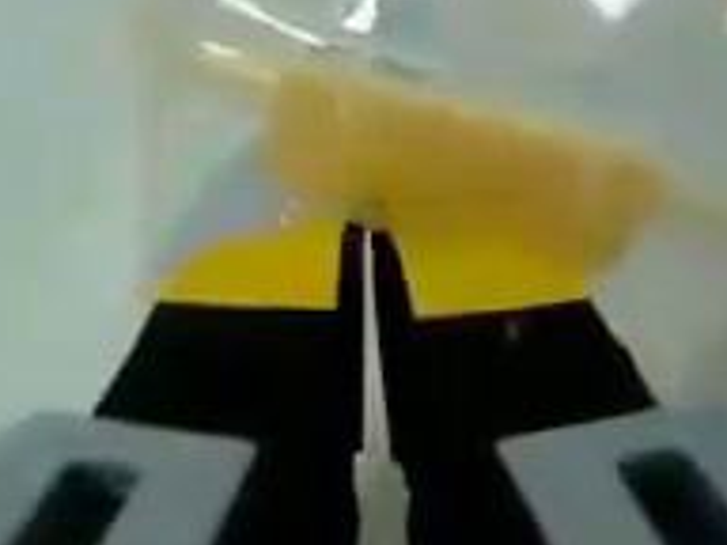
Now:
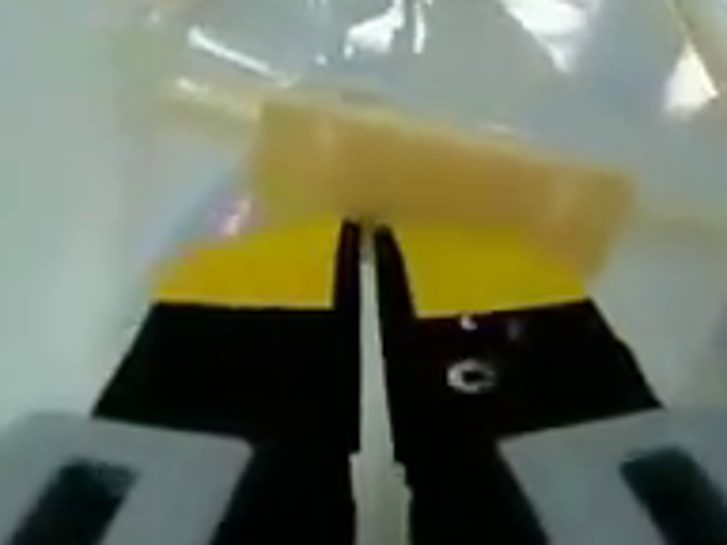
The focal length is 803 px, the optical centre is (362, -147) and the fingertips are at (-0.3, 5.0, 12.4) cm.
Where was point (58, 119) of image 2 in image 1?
[91, 71]
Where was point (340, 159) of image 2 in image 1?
[359, 135]
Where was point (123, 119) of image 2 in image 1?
[147, 81]
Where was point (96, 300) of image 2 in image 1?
[116, 276]
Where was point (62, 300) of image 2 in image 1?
[81, 276]
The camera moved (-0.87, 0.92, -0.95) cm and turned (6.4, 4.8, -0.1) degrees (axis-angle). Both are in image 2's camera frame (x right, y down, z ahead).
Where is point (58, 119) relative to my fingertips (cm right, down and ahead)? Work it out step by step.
Same point in image 1: (91, 71)
Lens distortion: too large to triangulate
Depth: about 24.9 cm
Right of the camera: about -10.3 cm
Down from the camera: about 9.1 cm
From the fingertips = (right, down, depth) - fingertips = (-10.3, 9.1, 24.9) - (-0.3, 5.0, 12.4) = (-10.0, 4.1, 12.5) cm
Between the fingers? no
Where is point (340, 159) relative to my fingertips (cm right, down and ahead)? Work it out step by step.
Same point in image 1: (359, 135)
Lens distortion: significant, but it mostly cancels in the depth
With the camera's turn undone = (359, 135) rotated by (-6.4, -4.8, 0.1) degrees = (289, 242)
Parallax in y = 242 - 159 = 83 px
Pixels from centre = 242 - (-147) = 389 px
Depth = (focal length * move down - pixels from centre * move ahead) / parallax = (803 * 0.92 - 389 * (-0.95)) / 83 = (738.76 - (-369.55)) / 83 = 1108.31 / 83 = 13.4 cm
Right of the camera: about -0.4 cm
Down from the camera: about 5.4 cm
From the fingertips = (right, down, depth) - fingertips = (-0.4, 5.4, 13.4) - (-0.3, 5.0, 12.4) = (-0.1, 0.4, 1.0) cm
Between the fingers? maybe
